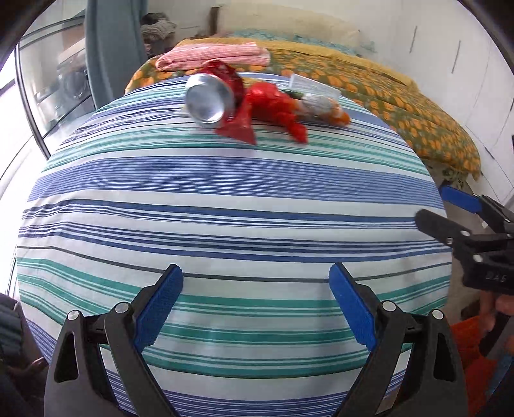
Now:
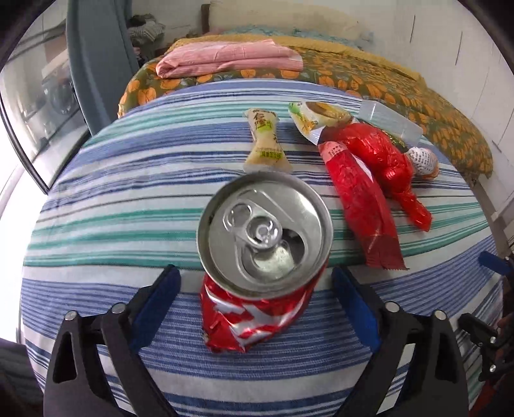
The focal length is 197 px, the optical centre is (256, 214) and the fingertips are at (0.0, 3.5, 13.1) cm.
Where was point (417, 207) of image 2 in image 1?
[295, 126]
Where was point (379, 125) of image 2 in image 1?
[293, 88]
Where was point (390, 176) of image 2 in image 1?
[269, 106]
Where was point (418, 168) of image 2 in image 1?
[310, 107]
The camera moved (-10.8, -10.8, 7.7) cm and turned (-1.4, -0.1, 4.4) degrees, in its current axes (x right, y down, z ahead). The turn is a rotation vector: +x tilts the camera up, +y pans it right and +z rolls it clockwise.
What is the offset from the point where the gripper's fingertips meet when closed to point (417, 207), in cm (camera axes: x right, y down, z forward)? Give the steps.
Match in image 1: (295, 126)
Lens distortion: too large to triangulate
Depth ~ 13.6 cm
Right of the camera ~ 14.8 cm
Down from the camera ~ -0.7 cm
From the fingertips = (right, down, depth) - fingertips = (14.8, -0.7, 13.6) - (0.0, 3.5, 13.1) = (14.8, -4.2, 0.5) cm
Between the fingers? no
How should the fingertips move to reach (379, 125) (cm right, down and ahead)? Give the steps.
Match in image 1: (293, 88)
Lens distortion: too large to triangulate
Depth ~ 19.9 cm
Right of the camera ~ 16.0 cm
Down from the camera ~ -11.5 cm
From the fingertips = (right, down, depth) - fingertips = (16.0, -11.5, 19.9) - (0.0, 3.5, 13.1) = (16.0, -15.0, 6.8) cm
Between the fingers? no
